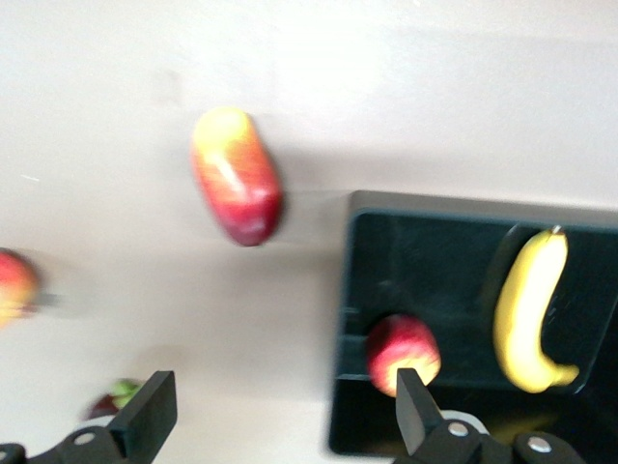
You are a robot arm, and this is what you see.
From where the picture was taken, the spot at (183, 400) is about 17.8in away.
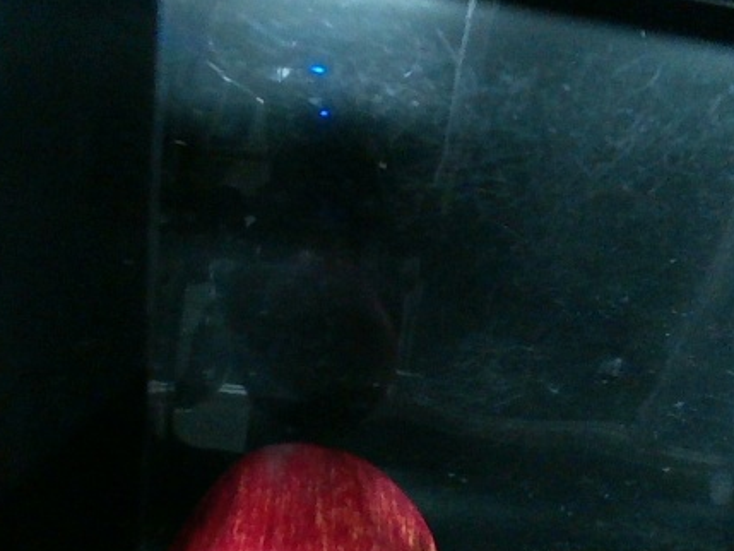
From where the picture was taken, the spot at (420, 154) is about 7.6in away.
